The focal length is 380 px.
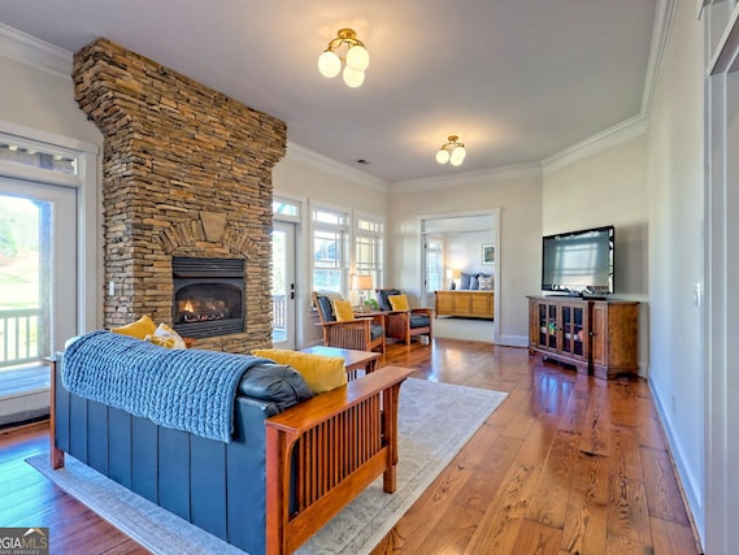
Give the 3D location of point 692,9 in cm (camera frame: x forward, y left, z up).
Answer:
(182, -161, 133)

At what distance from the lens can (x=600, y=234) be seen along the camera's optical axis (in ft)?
14.5

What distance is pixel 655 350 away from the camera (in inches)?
141

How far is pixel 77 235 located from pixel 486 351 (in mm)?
5107

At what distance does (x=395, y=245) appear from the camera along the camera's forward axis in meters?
7.38

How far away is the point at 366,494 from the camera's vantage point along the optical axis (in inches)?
77.8

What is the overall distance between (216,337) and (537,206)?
16.4ft

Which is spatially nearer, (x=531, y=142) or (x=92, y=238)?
(x=92, y=238)

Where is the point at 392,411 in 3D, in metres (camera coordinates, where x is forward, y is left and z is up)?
(2.00, -0.13, -0.71)

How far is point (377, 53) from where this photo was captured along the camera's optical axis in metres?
3.05

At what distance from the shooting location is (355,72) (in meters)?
2.72

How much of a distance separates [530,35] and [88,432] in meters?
3.84

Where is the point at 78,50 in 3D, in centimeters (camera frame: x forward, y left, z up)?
(312, 234, 184)

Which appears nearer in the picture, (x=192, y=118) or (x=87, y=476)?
(x=87, y=476)

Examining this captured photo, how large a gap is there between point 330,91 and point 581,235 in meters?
3.47

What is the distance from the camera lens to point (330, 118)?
4.35 meters

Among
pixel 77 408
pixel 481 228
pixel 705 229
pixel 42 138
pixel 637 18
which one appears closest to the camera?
pixel 705 229

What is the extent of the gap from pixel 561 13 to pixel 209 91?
123 inches

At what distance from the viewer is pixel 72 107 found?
3.24 metres

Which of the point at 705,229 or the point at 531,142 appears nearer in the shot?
the point at 705,229

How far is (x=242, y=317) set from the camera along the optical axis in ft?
14.0

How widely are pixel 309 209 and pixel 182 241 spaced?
2291mm

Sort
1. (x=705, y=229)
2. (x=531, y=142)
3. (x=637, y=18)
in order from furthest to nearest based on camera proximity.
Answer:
1. (x=531, y=142)
2. (x=637, y=18)
3. (x=705, y=229)
